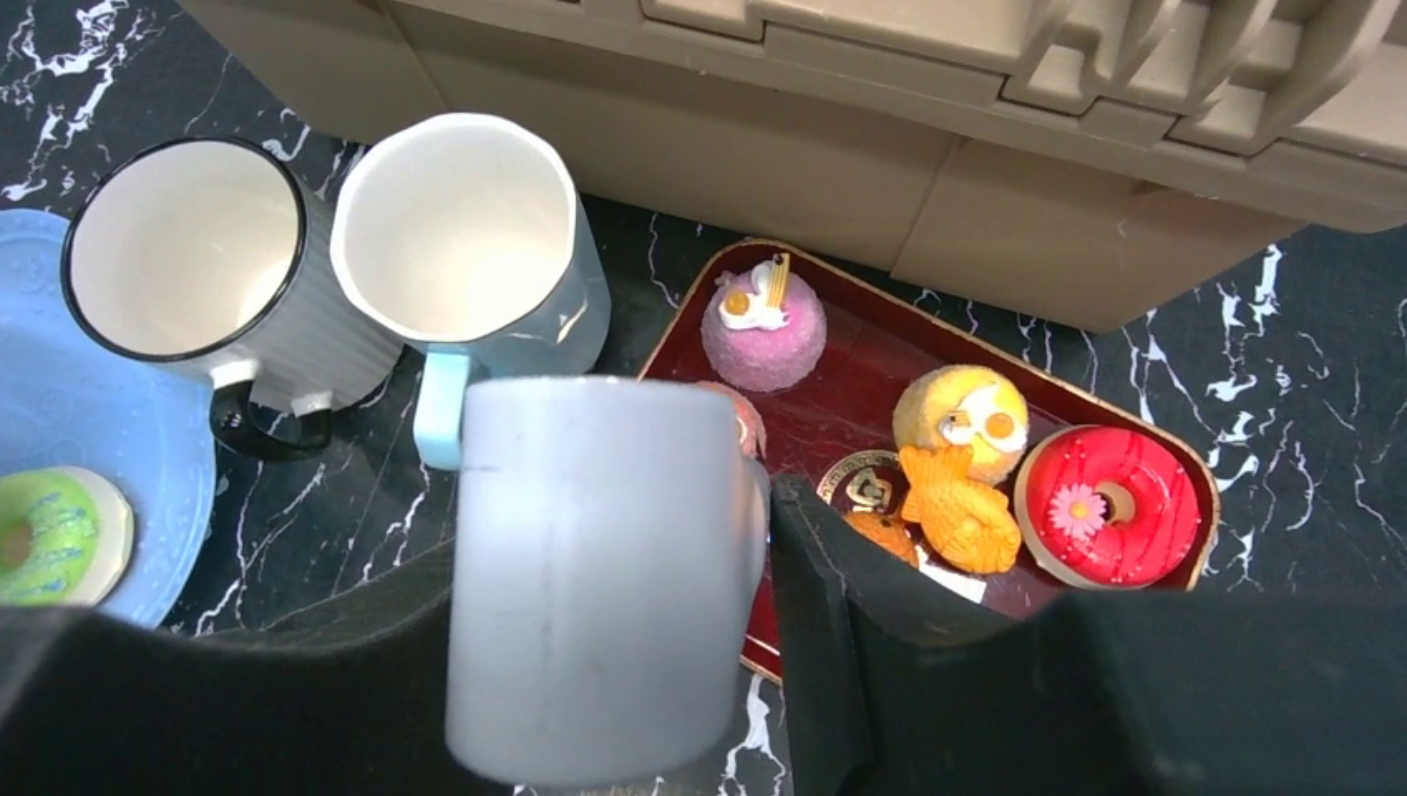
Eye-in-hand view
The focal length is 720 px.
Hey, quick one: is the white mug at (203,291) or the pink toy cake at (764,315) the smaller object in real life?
the pink toy cake
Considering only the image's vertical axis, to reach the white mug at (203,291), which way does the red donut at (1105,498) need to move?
up
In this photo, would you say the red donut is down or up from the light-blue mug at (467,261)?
down
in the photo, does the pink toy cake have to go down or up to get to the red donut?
down
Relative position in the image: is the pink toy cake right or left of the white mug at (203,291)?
right
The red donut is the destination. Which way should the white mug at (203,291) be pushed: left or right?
right
